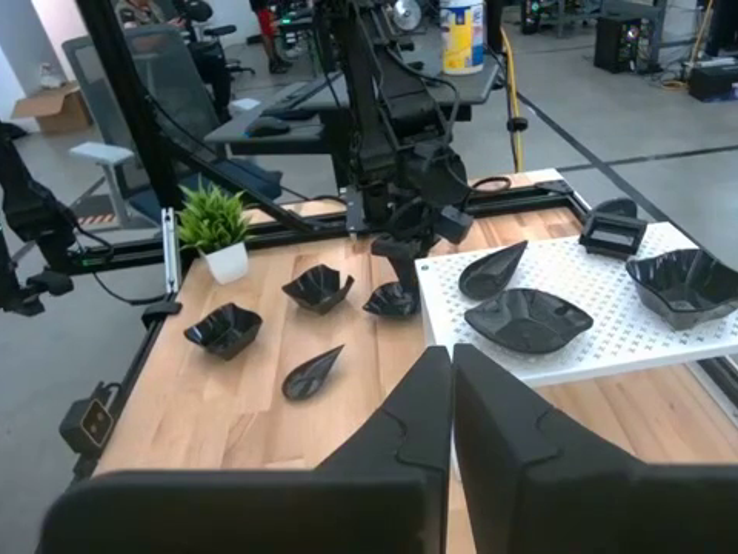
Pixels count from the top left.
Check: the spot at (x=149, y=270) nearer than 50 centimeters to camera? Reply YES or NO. NO
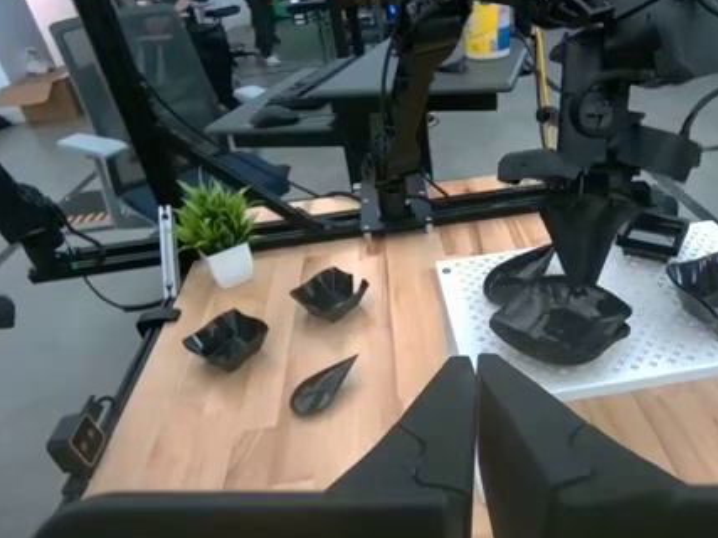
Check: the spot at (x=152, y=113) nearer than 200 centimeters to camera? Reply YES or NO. YES
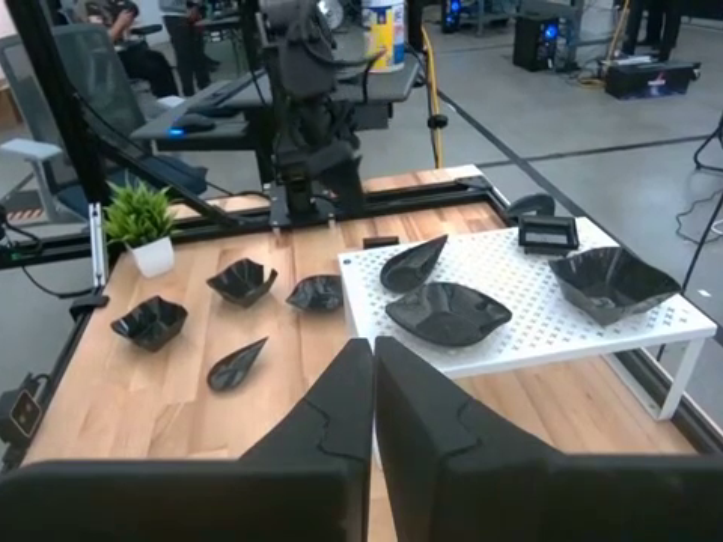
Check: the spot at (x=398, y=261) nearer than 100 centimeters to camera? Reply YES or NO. YES
